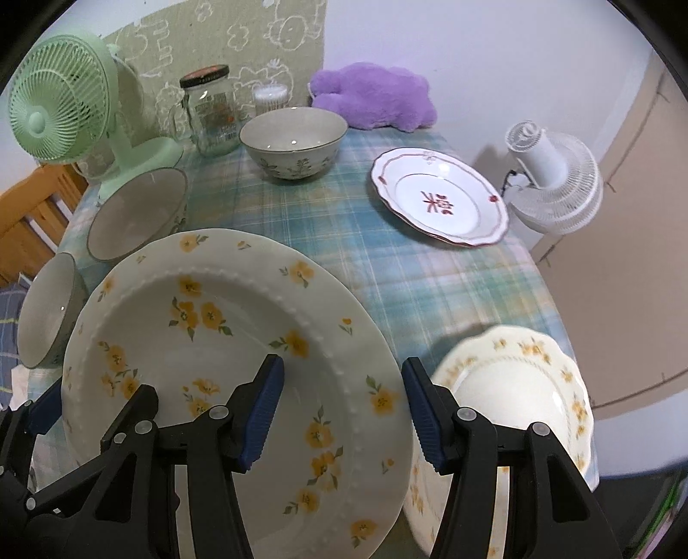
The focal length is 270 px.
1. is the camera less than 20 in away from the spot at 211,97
Yes.
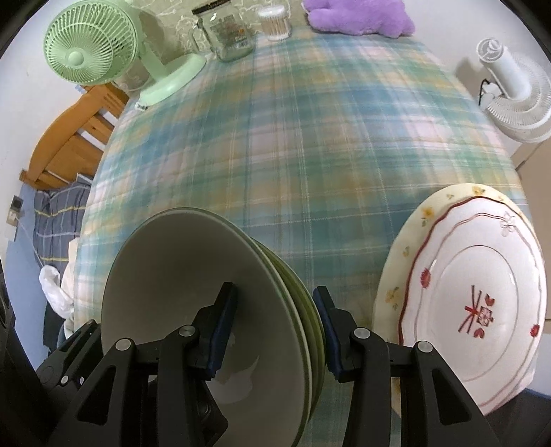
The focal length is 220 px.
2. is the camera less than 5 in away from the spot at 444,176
No.
